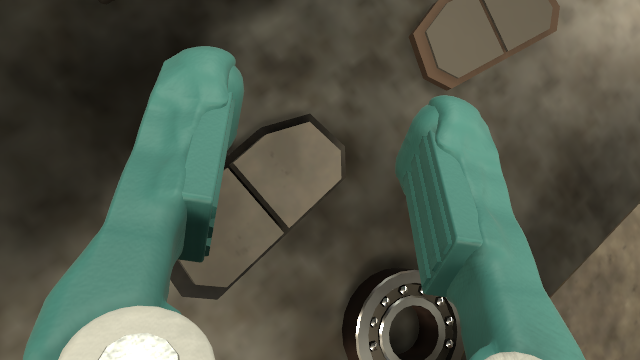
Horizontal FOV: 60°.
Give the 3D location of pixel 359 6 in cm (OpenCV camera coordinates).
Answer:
(2.4, -10.8, 34.5)

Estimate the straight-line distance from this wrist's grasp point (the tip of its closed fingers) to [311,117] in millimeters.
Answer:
201

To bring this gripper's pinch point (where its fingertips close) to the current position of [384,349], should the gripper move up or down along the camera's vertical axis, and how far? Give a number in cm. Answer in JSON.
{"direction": "down", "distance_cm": 10.8}

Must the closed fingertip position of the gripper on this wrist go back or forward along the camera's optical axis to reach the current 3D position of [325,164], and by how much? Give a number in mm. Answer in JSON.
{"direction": "forward", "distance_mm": 187}

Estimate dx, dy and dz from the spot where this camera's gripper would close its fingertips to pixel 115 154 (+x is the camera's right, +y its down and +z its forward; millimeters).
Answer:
(-107, 0, 166)

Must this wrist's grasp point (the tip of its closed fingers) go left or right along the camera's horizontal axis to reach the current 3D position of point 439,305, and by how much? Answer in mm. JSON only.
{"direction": "right", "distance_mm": 69}

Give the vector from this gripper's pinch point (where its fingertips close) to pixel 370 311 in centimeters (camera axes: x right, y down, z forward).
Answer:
(2.7, 8.6, 18.6)

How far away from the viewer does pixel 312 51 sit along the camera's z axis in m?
0.33

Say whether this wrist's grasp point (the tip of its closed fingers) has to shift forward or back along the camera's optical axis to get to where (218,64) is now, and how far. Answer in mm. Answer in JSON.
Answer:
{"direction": "back", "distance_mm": 17}

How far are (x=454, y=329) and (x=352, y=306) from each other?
0.06m

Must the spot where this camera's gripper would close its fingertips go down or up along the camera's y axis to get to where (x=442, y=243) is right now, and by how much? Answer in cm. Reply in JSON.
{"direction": "down", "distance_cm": 2.4}

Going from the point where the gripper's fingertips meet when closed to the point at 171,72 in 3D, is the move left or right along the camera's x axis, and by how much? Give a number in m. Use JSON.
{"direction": "left", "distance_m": 0.029}

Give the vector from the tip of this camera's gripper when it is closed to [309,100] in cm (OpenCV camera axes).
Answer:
(-0.7, -3.3, 20.6)

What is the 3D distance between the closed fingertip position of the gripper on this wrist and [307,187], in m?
0.18

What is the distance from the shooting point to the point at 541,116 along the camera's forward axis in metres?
0.39

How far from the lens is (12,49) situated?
276 millimetres

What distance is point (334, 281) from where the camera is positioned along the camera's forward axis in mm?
325

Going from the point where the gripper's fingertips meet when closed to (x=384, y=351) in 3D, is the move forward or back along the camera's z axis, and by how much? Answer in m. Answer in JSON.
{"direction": "forward", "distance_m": 0.187}

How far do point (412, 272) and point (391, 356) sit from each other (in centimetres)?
4.8

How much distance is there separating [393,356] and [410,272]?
1.87 inches
